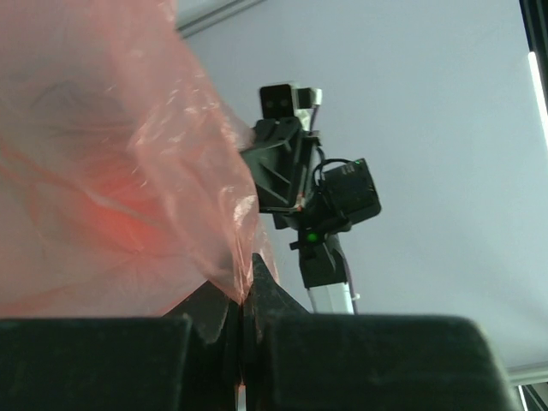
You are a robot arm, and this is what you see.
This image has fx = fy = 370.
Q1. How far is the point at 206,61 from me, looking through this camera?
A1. 82.5 cm

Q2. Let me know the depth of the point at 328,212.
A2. 46.0 cm

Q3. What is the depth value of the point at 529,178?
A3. 81.8 cm

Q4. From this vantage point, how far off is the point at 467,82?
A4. 78.2 cm

